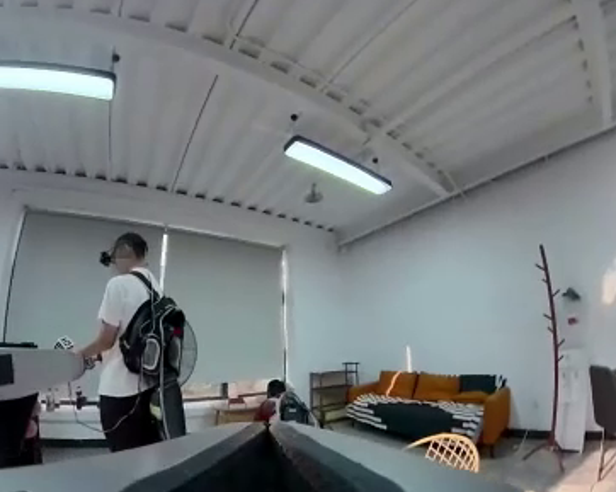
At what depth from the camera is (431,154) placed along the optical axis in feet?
8.34

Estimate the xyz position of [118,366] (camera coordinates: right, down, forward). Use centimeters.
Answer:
(-86.8, 53.2, 89.3)

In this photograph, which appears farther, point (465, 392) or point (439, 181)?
point (439, 181)

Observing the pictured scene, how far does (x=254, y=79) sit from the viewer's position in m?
1.51

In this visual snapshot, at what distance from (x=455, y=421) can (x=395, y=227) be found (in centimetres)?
245.1

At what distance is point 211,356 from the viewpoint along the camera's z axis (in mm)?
2675

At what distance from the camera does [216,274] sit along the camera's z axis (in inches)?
120.41

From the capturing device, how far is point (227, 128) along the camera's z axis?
2.08 metres

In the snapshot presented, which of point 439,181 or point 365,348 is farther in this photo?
point 365,348

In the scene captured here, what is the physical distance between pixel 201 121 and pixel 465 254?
2.92 metres

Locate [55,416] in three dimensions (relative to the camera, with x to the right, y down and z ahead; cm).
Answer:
(-228.7, 146.6, 132.3)

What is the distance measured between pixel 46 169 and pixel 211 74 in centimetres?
211.7

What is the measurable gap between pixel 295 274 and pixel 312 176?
1.40 metres

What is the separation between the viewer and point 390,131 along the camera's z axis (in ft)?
7.46

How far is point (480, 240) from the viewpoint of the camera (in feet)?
8.57

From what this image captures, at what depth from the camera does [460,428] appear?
5.556 ft

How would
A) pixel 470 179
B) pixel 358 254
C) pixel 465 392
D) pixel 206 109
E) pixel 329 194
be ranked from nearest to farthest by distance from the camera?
pixel 206 109, pixel 465 392, pixel 470 179, pixel 329 194, pixel 358 254

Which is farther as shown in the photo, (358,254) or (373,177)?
(358,254)

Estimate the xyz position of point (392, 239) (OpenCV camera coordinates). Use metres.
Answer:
(1.154, -0.109, 3.531)

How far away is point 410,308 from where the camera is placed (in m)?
3.07

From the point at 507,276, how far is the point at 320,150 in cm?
217.4

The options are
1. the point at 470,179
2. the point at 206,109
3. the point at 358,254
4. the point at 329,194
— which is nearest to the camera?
the point at 206,109

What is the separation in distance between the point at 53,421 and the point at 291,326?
9.628 ft
